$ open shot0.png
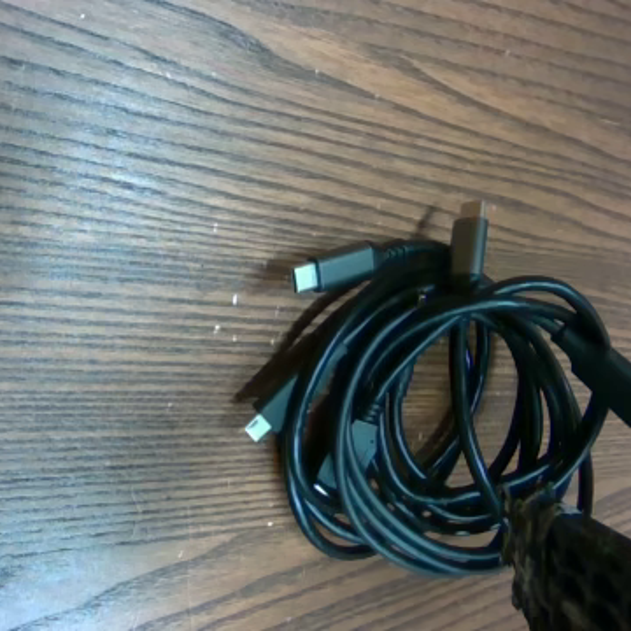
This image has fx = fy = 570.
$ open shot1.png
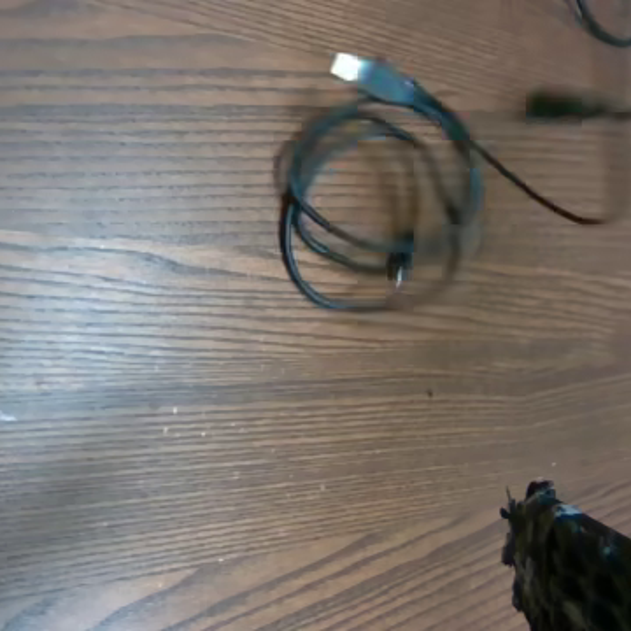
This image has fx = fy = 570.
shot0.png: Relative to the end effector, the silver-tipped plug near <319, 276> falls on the right.
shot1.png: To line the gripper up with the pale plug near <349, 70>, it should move 6 centimetres right and 5 centimetres up.
